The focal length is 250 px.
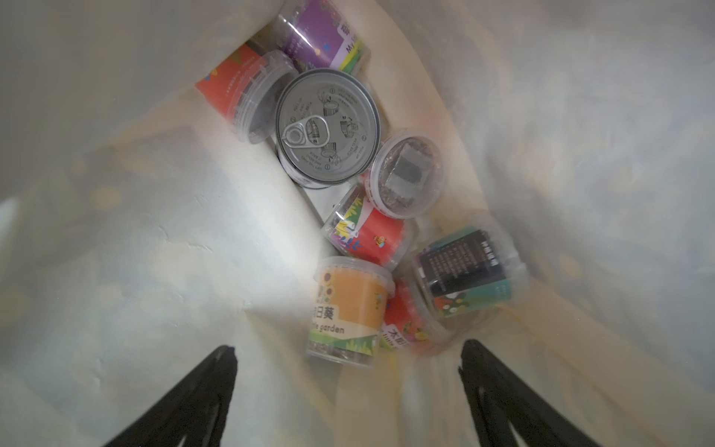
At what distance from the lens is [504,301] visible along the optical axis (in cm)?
18.6

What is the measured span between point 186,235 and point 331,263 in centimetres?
10.8

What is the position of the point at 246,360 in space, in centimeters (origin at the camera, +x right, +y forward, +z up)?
(-7.3, 17.7, -9.4)

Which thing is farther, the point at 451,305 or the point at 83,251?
the point at 451,305

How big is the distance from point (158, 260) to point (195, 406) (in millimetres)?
128

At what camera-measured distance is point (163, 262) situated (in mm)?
168

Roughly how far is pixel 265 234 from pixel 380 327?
121 mm

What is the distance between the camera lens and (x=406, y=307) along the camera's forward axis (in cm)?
21.4

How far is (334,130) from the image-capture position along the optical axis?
18.2cm

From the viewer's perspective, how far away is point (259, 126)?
7.32 inches

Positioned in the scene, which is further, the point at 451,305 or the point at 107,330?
the point at 451,305

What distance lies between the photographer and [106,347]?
0.14 meters

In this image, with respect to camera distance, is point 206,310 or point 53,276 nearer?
point 53,276

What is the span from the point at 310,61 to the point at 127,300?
0.638 feet

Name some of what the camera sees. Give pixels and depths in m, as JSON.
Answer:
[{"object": "can", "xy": [329, 127], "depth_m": 0.180}]

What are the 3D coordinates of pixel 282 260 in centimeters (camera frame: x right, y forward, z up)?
(-6.1, 22.4, -3.6)

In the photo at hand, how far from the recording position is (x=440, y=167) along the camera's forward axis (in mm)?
213

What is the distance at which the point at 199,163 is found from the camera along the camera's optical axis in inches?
7.89
